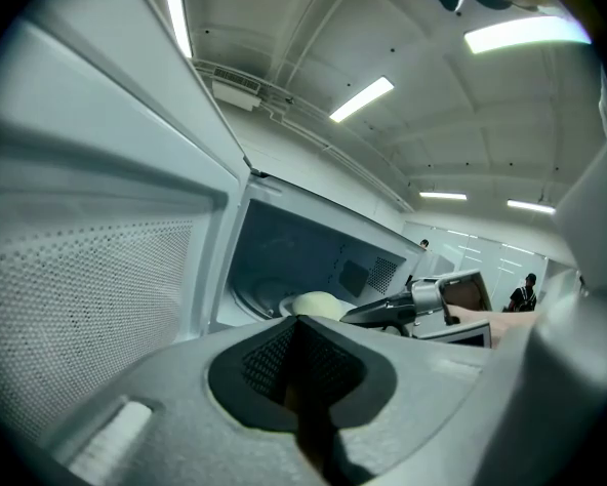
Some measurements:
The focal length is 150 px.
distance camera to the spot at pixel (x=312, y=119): 276 cm
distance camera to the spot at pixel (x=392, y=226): 453 cm
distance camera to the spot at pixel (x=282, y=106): 245 cm
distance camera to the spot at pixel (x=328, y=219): 20 cm
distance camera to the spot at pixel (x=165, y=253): 8 cm
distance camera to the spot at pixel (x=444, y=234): 344 cm
